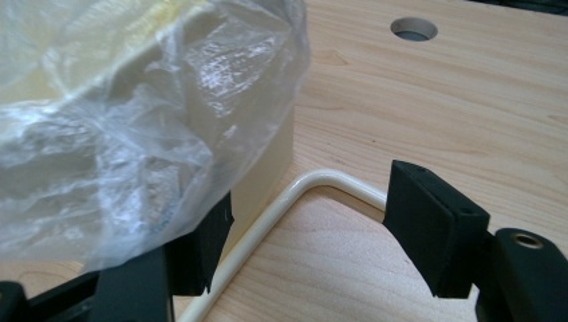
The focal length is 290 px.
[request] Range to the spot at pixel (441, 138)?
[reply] Somewhere near 0.228 m.
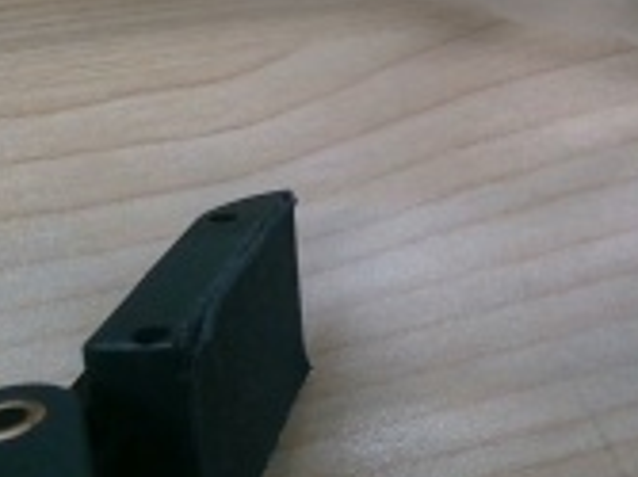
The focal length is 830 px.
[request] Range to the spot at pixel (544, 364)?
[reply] Somewhere near 0.105 m.
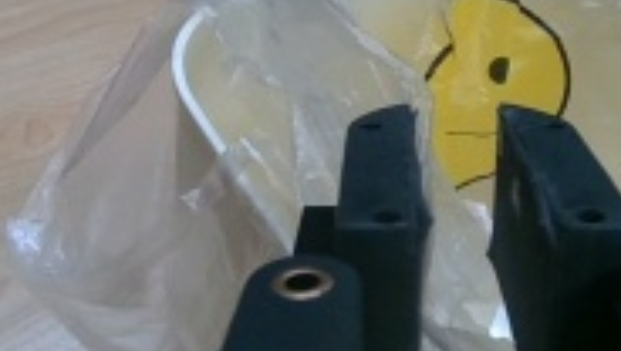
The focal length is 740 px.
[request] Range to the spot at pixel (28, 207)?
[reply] Somewhere near 0.285 m.
